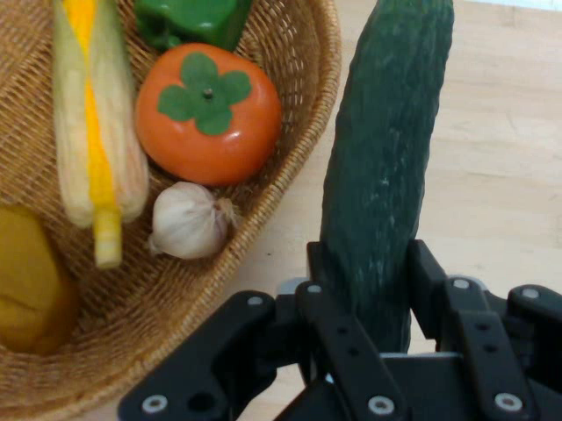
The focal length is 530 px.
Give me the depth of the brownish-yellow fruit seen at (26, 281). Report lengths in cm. Estimated at 30.9 cm.
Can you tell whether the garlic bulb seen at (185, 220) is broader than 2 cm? yes
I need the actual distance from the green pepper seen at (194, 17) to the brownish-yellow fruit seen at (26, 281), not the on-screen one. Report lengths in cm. Straight line: 18.7 cm.
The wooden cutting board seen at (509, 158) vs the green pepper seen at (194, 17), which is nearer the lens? Closer: the green pepper
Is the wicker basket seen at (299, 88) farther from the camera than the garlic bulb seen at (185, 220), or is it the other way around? The wicker basket.
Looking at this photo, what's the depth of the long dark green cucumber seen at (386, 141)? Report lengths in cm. Depth: 17.6 cm.
